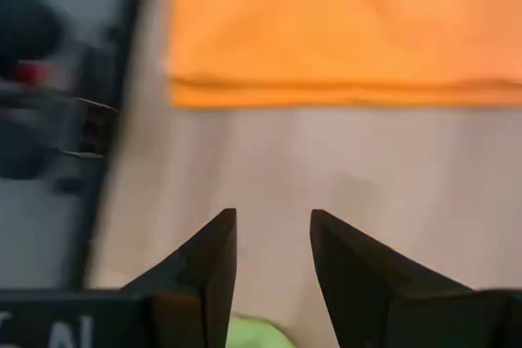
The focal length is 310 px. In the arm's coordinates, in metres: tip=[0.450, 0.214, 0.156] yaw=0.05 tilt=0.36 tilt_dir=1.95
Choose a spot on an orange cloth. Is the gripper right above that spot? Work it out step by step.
Orange cloth: pixel (264, 52)
Spot straight below the gripper: (287, 193)
Error right in the image ≈ -0.019 m
Error up in the image ≈ 0.118 m
Image right, in the arm's axes = (cos(yaw), sin(yaw)) = (cos(0.05), sin(0.05)) = (0.999, 0.050)
Image up, in the arm's axes = (-sin(yaw), cos(yaw)) = (-0.050, 0.999)
Move = error right · image right + error up · image up = -0.019 · (0.999, 0.050) + 0.118 · (-0.050, 0.999) = (-0.025, 0.117) m
Goal = tip + move = (0.450, 0.214) + (-0.025, 0.117) = (0.425, 0.331) m
Length of the move = √((-0.025)² + 0.117²) = 0.120 m
Lined up (within 0.02 m)? 0.120 ≥ 0.02, so no
